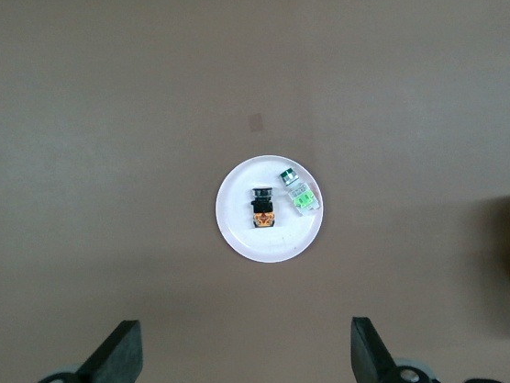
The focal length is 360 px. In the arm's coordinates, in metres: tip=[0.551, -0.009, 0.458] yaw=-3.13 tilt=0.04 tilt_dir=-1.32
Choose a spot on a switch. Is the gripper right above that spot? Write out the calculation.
Switch: at (265, 209)
Spot straight below the gripper: (267, 216)
Gap right in the image ≈ -0.004 m
Gap up in the image ≈ 0.012 m
Image right, in the arm's axes = (cos(yaw), sin(yaw)) = (cos(-3.13), sin(-3.13)) = (-1.000, -0.012)
Image up, in the arm's axes = (-sin(yaw), cos(yaw)) = (0.012, -1.000)
Move = gap right × image right + gap up × image up = -0.004 × (-1.000, -0.012) + 0.012 × (0.012, -1.000) = (0.004, -0.012) m
Target = tip + move = (0.551, -0.009) + (0.004, -0.012) = (0.555, -0.021) m
Length of the move = √(0.004² + (-0.012)²) = 0.013 m
Lined up (within 0.02 m)? 0.013 < 0.02, so yes
